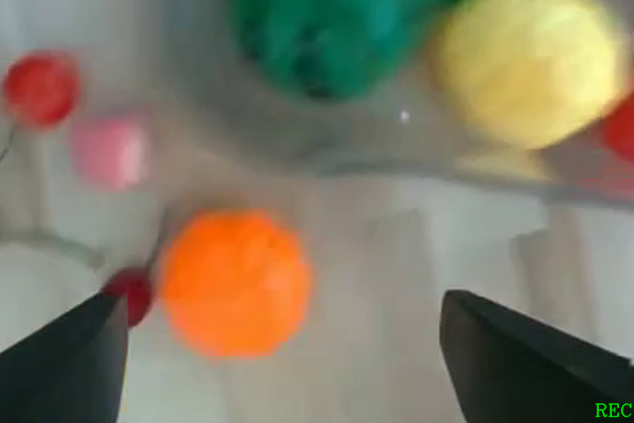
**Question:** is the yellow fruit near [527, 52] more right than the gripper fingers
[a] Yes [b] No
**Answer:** a

